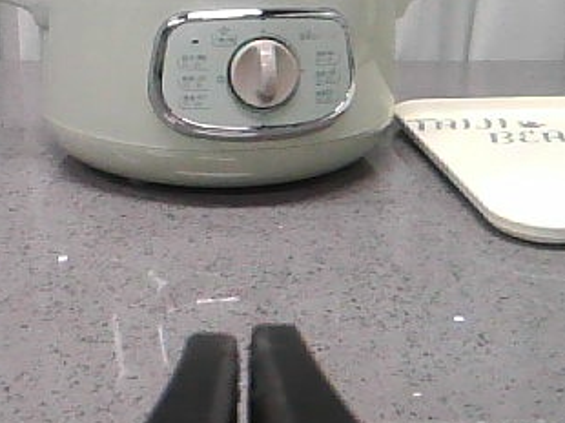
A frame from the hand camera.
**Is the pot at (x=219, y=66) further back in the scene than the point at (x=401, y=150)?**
No

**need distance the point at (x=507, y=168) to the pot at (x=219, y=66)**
Approx. 22.6 cm

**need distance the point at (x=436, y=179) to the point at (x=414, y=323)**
Approx. 19.9 cm

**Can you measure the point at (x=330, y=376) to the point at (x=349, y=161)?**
Approx. 22.9 cm

